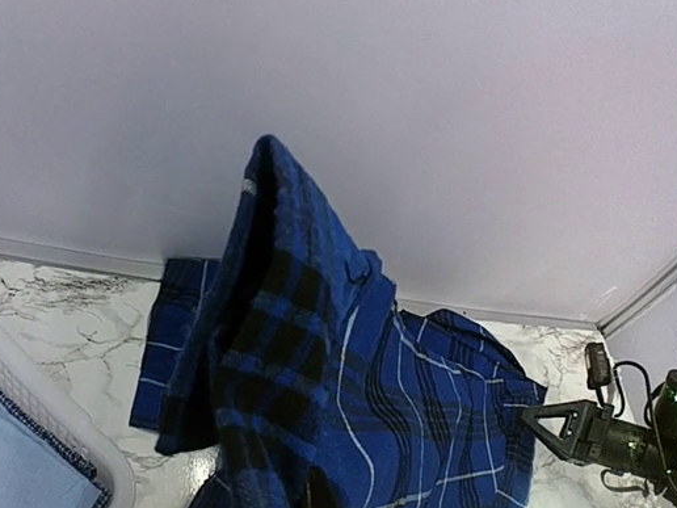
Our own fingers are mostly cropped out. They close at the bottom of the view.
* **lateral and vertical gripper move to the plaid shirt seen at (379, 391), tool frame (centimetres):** 10.0 right / 22.6 down
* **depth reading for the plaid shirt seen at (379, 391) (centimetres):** 44.1
